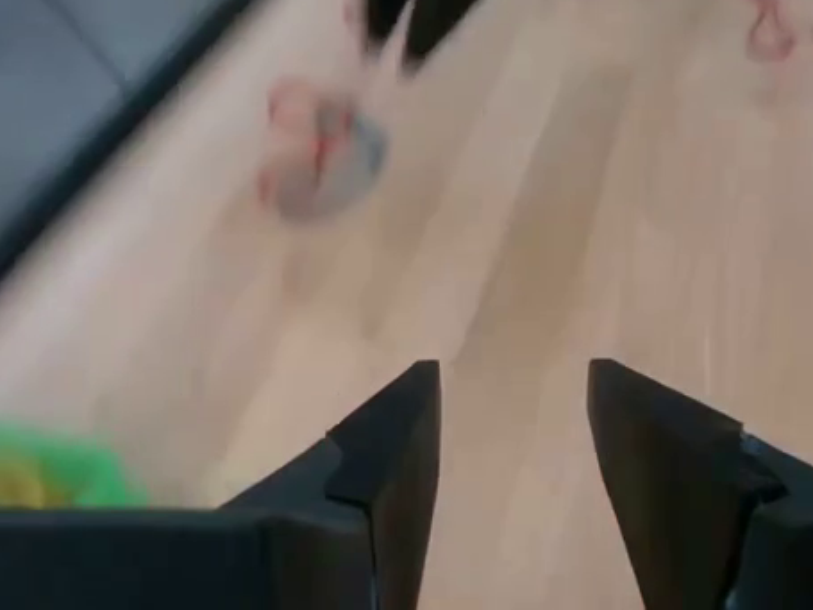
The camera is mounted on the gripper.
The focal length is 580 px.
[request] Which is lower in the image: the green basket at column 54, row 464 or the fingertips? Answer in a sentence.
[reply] In the image, the green basket at column 54, row 464 appears lower than the fingertips.
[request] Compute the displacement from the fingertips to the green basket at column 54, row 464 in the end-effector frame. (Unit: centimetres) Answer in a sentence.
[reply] That's 17.8 cm left, 9.2 cm down and 10.2 cm forward.
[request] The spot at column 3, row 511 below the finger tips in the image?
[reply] Yes.
